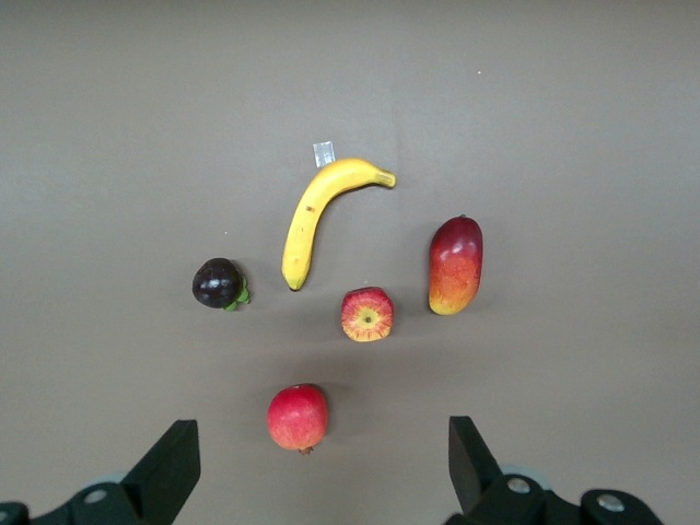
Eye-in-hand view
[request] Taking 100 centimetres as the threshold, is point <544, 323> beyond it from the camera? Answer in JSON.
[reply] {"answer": false}
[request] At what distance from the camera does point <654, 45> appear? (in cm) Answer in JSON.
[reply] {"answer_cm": 51}
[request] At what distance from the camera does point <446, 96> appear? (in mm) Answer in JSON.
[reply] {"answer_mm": 524}
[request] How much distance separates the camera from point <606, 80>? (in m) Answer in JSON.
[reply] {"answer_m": 0.52}
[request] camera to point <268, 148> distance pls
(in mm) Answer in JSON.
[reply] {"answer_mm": 538}
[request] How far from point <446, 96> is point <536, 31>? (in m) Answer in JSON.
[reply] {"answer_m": 0.13}
